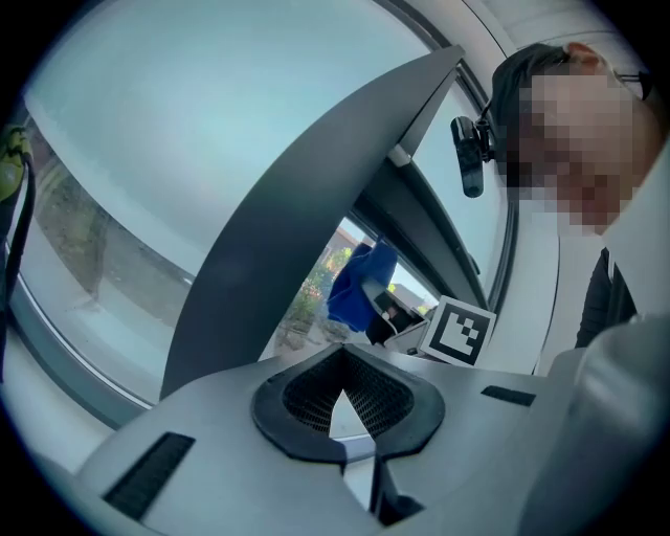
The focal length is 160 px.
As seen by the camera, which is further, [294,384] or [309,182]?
[309,182]

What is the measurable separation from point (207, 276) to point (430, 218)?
337 millimetres

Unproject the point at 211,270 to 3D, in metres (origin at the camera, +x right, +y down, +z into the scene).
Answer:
(-0.096, 0.003, 0.102)

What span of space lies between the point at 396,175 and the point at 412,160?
0.04m

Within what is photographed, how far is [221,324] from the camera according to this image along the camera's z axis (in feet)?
0.35

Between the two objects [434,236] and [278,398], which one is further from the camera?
[434,236]

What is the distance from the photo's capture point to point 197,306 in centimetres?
9.9

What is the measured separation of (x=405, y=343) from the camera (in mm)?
162

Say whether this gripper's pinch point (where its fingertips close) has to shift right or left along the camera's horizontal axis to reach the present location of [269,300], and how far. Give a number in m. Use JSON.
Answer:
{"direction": "left", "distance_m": 0.063}

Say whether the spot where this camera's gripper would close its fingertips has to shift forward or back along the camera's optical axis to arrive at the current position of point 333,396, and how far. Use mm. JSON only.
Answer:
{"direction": "back", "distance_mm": 21}

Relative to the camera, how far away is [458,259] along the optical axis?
1.095 feet

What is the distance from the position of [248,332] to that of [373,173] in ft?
0.61

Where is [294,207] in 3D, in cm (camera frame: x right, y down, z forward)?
(-3.5, -4.8, 12.1)

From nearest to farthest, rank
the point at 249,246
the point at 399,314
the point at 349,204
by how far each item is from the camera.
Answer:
the point at 249,246, the point at 349,204, the point at 399,314

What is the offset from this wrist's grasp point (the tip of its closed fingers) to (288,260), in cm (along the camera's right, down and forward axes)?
(-4.8, -5.9, 1.4)

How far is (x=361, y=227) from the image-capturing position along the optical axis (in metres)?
0.29

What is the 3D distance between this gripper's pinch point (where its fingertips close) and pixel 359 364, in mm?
26

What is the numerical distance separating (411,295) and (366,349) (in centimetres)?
35.4

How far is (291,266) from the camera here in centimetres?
12.5

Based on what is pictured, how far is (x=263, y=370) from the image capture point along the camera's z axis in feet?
0.22

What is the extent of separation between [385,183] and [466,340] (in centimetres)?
22.5

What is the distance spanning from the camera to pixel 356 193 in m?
0.14

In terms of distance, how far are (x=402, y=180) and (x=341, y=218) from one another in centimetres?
16.4

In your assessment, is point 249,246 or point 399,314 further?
point 399,314

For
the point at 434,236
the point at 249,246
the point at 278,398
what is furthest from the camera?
the point at 434,236

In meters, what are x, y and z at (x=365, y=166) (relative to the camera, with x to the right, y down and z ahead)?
(0.027, -0.098, 0.140)

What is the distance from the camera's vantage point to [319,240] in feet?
0.43
